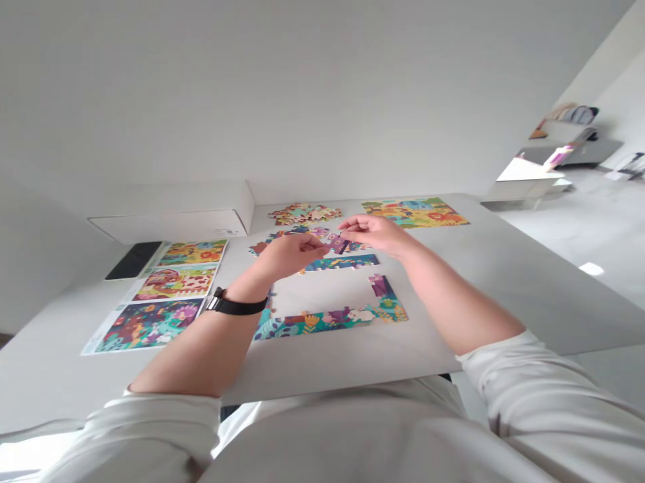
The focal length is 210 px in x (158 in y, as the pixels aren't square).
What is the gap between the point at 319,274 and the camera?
1.692 feet

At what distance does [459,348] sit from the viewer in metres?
0.316

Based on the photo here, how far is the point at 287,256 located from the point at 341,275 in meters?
0.226

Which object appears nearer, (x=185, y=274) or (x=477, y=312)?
(x=477, y=312)

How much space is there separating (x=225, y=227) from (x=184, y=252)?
142mm

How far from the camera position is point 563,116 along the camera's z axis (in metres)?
2.349

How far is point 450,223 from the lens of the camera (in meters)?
0.683

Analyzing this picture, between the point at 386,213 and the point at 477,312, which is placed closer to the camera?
the point at 477,312

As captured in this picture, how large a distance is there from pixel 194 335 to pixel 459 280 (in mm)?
380

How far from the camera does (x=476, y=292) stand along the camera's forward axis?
304 millimetres

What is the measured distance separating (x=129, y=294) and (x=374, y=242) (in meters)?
0.581

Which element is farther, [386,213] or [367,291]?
[386,213]

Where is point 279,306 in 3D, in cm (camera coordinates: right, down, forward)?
(-9.0, 18.5, 44.6)

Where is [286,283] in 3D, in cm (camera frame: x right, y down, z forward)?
(-8.5, 13.1, 50.0)

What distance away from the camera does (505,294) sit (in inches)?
19.53

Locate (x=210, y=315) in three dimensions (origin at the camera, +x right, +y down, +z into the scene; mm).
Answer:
(-147, 129, 278)

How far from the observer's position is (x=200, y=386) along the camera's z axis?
26.1cm

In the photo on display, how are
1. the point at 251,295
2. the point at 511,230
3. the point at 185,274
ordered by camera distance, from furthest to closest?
the point at 511,230 → the point at 185,274 → the point at 251,295

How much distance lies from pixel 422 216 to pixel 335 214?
298 mm

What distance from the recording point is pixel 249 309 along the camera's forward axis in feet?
0.974

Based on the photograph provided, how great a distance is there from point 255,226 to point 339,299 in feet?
1.394

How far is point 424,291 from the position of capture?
334 mm

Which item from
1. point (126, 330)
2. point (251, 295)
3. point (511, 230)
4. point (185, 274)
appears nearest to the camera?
point (251, 295)
